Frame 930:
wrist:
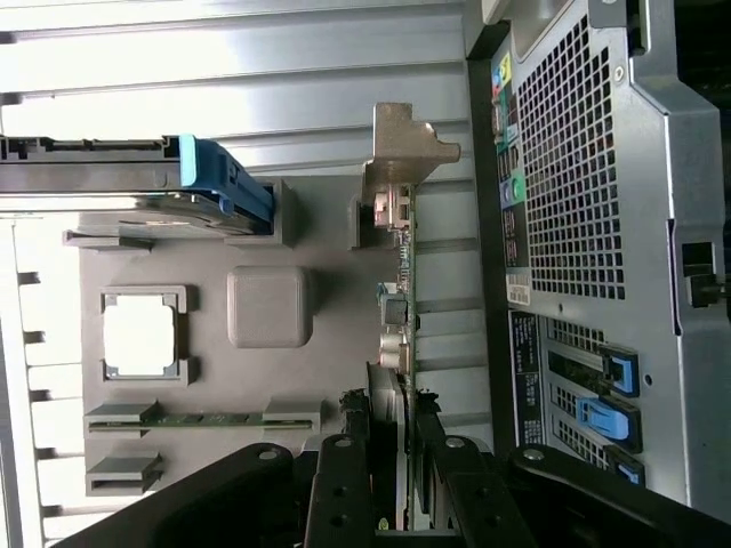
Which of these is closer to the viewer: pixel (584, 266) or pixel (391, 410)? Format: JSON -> {"value": "pixel (391, 410)"}
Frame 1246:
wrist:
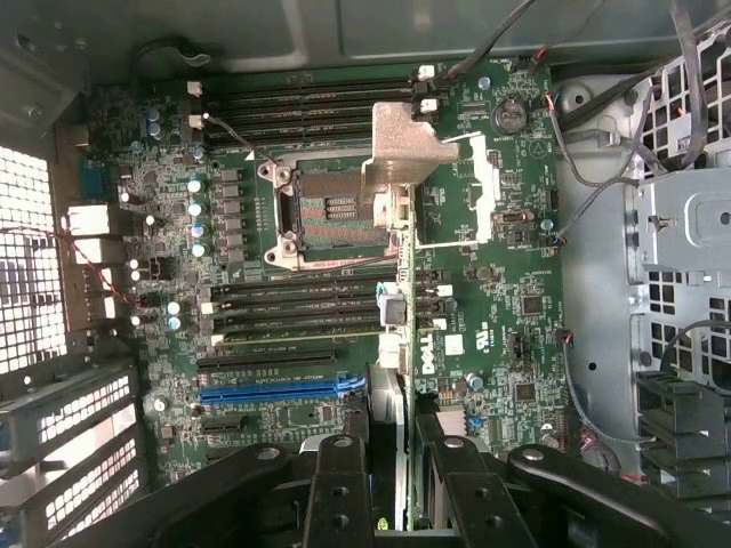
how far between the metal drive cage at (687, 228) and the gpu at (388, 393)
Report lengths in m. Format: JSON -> {"value_m": 0.176}
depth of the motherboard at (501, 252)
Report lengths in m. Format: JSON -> {"value_m": 0.297}
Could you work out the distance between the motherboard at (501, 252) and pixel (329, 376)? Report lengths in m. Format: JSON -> {"value_m": 0.140}
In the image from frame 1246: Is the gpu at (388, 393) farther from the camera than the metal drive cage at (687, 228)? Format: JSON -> {"value": false}
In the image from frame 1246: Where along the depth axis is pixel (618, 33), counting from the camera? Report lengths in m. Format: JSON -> {"value_m": 0.273}
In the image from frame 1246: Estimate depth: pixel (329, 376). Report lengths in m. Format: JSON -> {"value_m": 0.297}
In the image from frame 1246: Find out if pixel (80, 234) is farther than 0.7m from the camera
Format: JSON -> {"value": false}
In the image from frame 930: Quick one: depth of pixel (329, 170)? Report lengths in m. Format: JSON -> {"value_m": 0.300}
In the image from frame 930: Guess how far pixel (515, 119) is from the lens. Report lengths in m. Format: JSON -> {"value_m": 0.246}
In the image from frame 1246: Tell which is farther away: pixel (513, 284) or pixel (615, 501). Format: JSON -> {"value": "pixel (513, 284)"}
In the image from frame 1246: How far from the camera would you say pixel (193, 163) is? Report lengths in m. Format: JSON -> {"value_m": 0.291}
